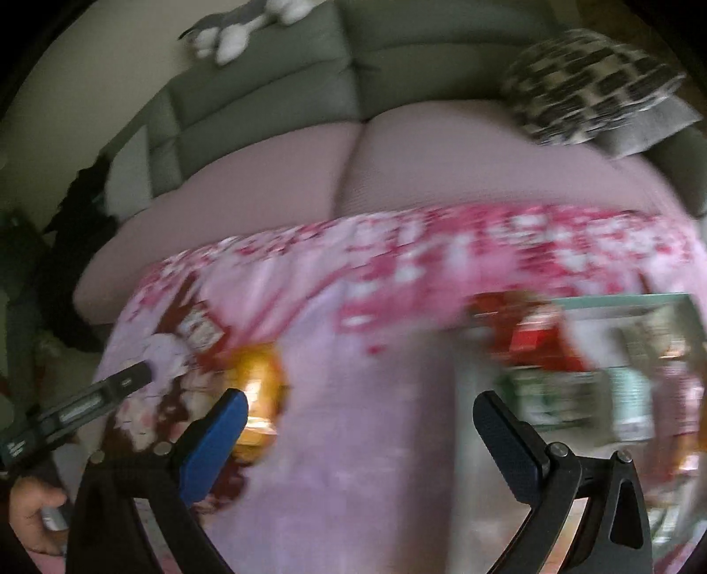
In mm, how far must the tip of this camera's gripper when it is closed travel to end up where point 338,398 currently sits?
79

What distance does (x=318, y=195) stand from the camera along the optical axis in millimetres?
437

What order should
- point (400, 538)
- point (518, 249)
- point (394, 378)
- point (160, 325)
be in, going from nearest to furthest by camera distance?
point (400, 538) < point (394, 378) < point (518, 249) < point (160, 325)

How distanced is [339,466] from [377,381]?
2.74 inches

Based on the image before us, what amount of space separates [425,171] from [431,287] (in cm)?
22.5

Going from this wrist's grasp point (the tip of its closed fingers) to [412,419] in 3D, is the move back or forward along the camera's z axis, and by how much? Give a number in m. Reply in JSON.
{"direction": "forward", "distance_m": 0.048}

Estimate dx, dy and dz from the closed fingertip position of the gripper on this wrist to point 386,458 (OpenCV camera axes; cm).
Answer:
(1.8, 6.4, 3.7)

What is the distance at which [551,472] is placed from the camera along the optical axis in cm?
5.3

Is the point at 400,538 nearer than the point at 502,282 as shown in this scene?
Yes

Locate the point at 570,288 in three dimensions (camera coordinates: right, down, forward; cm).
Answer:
(19.2, -2.1, 19.2)

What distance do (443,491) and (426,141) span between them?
498mm

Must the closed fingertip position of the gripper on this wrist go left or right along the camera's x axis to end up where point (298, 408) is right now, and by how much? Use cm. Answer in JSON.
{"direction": "left", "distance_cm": 4.9}

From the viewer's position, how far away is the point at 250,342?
0.253 m

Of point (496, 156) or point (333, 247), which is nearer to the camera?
point (333, 247)

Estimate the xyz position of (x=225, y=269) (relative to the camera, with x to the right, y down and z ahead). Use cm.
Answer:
(-17.6, -5.6, 32.8)

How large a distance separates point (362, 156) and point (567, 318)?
445 millimetres

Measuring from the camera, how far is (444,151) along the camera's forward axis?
1.213 ft

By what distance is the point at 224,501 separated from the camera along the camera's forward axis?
0.168m

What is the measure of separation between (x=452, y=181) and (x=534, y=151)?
0.568ft

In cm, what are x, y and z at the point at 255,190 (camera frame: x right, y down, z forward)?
(-21.1, -24.9, 48.9)

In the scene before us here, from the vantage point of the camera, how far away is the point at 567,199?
25.9 centimetres

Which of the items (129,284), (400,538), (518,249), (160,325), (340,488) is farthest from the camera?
(129,284)

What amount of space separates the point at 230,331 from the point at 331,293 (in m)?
0.108

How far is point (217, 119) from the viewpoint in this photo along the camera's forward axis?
27.90 inches

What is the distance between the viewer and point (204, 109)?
2.312ft

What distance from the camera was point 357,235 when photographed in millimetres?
301

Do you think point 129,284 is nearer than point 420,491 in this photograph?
No
